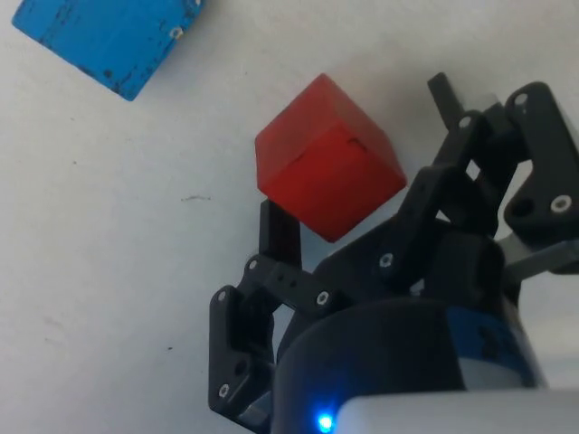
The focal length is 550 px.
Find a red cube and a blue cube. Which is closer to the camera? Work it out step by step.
Red cube: pixel (327, 155), depth ≈ 23.5 cm
Blue cube: pixel (104, 41), depth ≈ 19.9 cm
Compare the depths: 19.9 < 23.5
Answer: blue cube
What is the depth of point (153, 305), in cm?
34.7
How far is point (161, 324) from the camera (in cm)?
35.8
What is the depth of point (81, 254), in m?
0.318
